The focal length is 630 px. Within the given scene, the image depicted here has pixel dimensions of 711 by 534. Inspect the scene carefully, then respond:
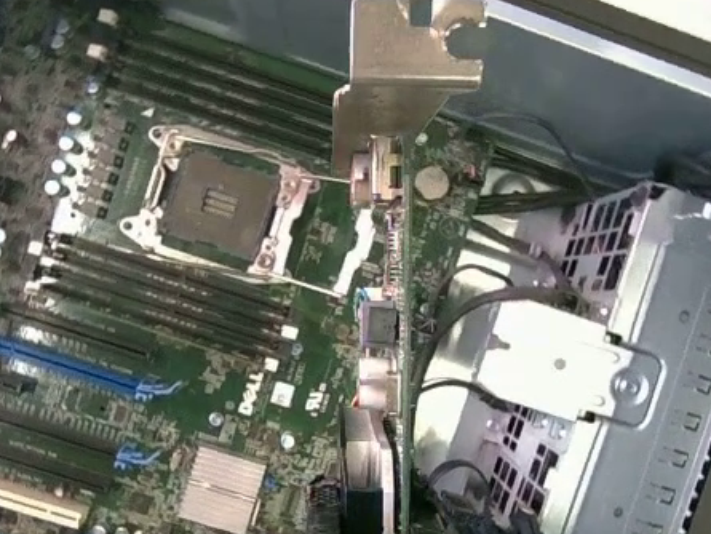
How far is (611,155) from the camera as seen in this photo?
1.168 feet

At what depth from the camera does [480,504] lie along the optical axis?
1.223 ft

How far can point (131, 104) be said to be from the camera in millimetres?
367

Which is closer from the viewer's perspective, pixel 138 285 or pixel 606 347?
pixel 606 347

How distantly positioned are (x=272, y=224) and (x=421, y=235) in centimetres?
8.8

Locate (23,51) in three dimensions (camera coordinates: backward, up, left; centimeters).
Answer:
(-36.5, 12.3, 19.1)

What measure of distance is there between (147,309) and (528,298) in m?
0.21

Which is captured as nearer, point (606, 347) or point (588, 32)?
point (588, 32)

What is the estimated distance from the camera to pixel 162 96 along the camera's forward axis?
14.51 inches

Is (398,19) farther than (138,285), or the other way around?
(138,285)

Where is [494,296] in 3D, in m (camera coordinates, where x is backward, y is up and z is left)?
(-0.310, -0.015, -0.068)

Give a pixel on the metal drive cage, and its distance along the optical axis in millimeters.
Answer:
(665,358), 300 millimeters

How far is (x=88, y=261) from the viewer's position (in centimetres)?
36.0

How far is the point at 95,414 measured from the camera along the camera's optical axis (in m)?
0.36

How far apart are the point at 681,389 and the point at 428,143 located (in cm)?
19.1

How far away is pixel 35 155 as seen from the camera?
36.3 centimetres

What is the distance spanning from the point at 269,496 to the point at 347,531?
0.835ft

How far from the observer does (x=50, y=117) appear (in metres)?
0.36
